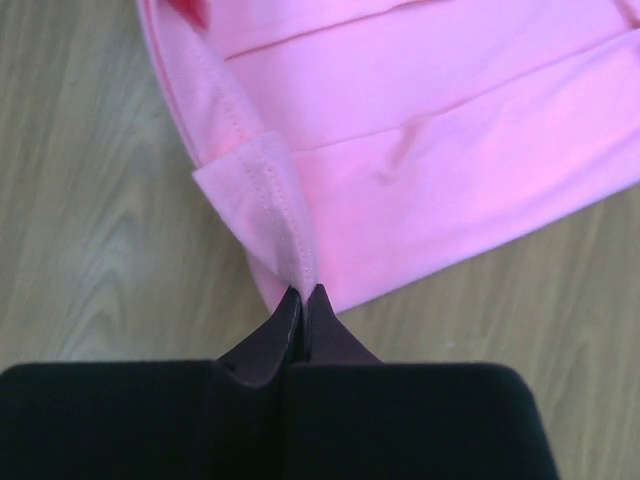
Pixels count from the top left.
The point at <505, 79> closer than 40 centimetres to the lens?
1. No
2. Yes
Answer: 2
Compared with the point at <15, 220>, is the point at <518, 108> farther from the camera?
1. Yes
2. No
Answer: 1
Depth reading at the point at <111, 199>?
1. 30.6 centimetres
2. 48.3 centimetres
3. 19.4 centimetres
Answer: 3
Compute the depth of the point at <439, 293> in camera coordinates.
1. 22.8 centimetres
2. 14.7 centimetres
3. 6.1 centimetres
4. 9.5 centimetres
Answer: 1
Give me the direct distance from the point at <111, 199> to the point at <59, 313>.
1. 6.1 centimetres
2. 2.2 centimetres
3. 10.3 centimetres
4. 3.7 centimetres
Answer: 1
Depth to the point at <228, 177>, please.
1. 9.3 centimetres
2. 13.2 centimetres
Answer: 2
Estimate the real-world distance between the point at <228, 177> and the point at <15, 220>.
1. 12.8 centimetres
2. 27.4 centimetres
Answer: 1
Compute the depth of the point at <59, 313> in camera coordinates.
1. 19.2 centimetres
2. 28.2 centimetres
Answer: 1
